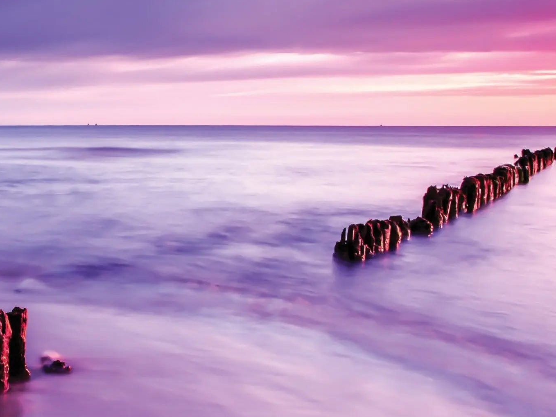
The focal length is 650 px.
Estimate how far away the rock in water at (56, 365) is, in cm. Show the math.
Edges: (41, 365), (72, 368)
Real size: about 27.5 cm
Size in the image = sqrt((72 - 41)^2 + (368 - 365)^2) = 31 px
Depth = focal length * real size / size in the image = 650 * 27.5 / 31 = 576.6 cm
